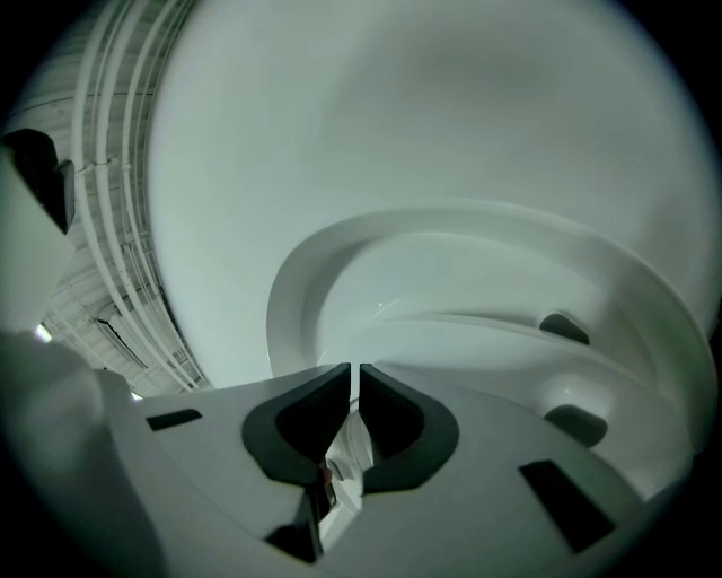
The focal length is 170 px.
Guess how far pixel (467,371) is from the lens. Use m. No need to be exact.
Its depth is about 0.10 m.
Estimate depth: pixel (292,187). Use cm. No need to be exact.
Approximately 14 cm.
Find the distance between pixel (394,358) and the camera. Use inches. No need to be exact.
I'd say 5 in.
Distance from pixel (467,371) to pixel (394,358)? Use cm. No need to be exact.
It's about 6 cm.
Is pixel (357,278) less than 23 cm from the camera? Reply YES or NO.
YES
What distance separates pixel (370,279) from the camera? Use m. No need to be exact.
Its depth is about 0.13 m.
